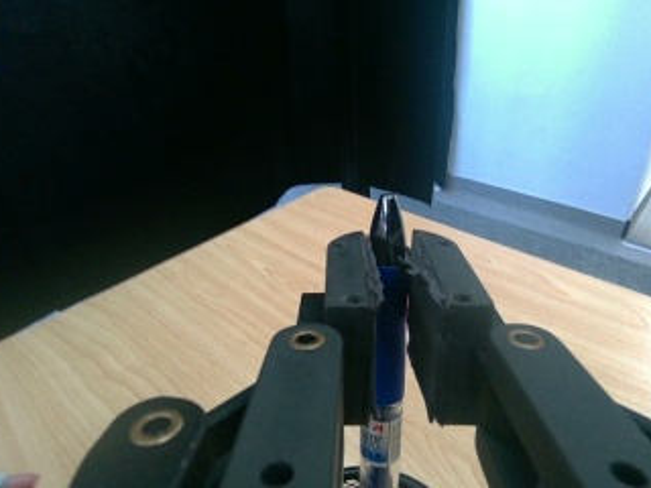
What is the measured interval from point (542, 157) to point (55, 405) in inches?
70.41

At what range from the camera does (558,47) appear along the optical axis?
1.497 m

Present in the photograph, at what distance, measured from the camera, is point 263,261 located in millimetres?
515

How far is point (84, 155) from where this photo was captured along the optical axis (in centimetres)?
107.2

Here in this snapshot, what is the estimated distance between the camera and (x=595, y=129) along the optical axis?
153.1 centimetres

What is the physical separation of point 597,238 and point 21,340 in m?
1.813

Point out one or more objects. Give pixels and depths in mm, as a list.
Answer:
- black cap [387, 234]: 99 mm

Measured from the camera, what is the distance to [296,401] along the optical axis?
0.057 metres

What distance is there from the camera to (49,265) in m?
1.101

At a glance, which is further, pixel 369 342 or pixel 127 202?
pixel 127 202

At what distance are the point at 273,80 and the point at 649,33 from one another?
117.8cm

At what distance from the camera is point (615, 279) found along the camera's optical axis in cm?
143.7

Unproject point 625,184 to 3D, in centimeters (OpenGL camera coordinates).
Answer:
(109.6, 21.9, -154.3)

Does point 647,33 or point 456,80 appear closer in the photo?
point 647,33

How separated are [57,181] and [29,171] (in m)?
0.059

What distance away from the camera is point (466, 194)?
2.016 meters

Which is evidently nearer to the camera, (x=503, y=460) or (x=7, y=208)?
(x=503, y=460)

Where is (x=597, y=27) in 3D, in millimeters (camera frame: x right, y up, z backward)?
(894, 713, -1392)
